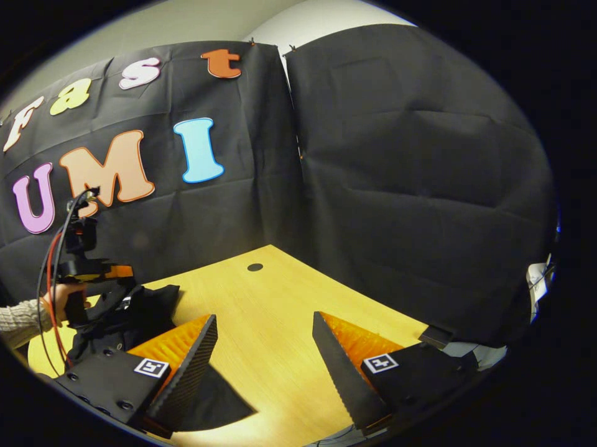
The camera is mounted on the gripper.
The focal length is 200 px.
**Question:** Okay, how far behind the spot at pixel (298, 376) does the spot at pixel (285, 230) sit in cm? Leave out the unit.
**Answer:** 67.7

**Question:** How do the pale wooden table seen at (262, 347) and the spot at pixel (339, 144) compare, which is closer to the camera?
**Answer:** pale wooden table seen at (262, 347)

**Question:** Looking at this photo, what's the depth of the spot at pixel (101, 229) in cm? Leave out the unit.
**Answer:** 46.2

